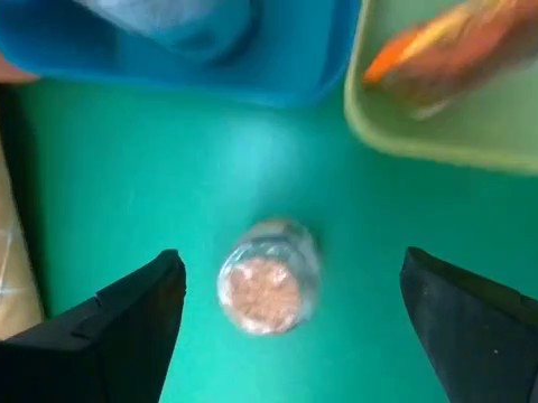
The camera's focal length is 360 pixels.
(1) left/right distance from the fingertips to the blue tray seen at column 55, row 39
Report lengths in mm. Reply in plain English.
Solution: It's 97 mm to the left.
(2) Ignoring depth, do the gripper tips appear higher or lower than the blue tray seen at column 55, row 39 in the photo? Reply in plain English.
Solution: The gripper tips are lower in the photo.
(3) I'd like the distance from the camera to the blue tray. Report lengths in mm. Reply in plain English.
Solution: It's roughly 154 mm from the lens.
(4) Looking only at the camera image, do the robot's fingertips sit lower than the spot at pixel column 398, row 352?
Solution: No.
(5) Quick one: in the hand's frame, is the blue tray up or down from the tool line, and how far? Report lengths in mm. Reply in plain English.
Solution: Looks like 70 mm up.
